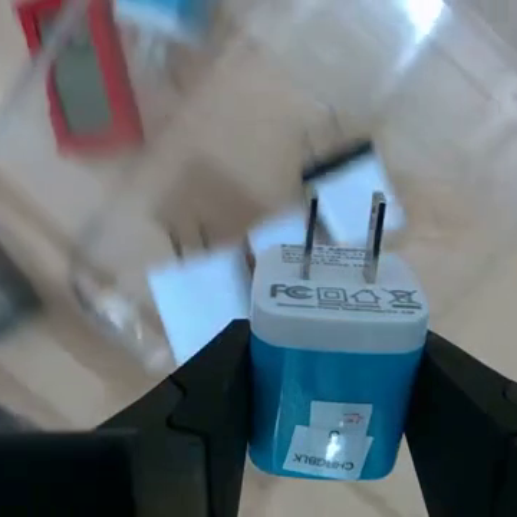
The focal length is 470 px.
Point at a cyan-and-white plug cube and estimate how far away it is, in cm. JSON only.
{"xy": [333, 376], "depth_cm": 8.1}
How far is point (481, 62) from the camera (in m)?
0.182
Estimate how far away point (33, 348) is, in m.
0.238
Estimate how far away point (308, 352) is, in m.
0.079
